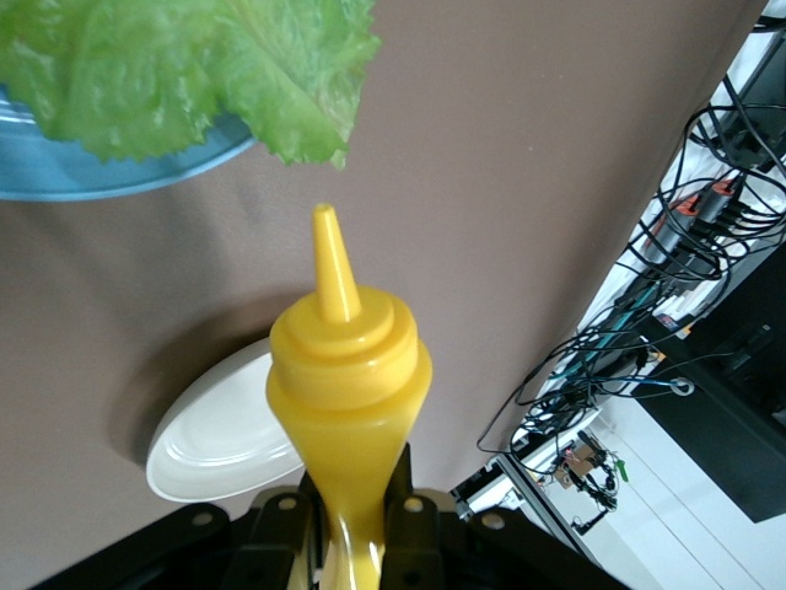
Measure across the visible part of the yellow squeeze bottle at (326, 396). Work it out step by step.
True size ≈ 3.8 cm
Opposite edges: (268, 382), (414, 419)
Size in the image = √((414 − 268)² + (419 − 382)²) = 151 px
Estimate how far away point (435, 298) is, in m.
0.430
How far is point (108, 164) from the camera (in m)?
0.172
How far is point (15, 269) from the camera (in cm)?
20.0
